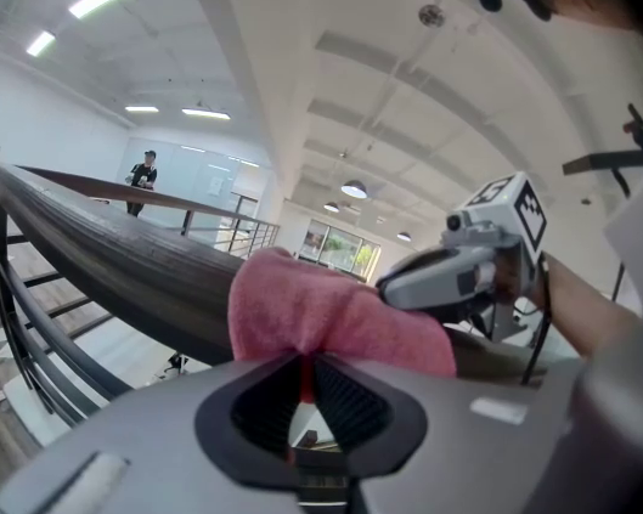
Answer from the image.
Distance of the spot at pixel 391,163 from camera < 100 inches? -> no
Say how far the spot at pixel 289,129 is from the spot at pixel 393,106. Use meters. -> approximately 1.831 meters
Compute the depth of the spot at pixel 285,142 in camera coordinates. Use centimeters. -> approximately 281.0 centimeters
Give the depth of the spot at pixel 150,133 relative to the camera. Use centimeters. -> approximately 337.9 centimeters
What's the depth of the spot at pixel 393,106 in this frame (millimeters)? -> approximately 2594 millimeters
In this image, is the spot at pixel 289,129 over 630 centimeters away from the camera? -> no
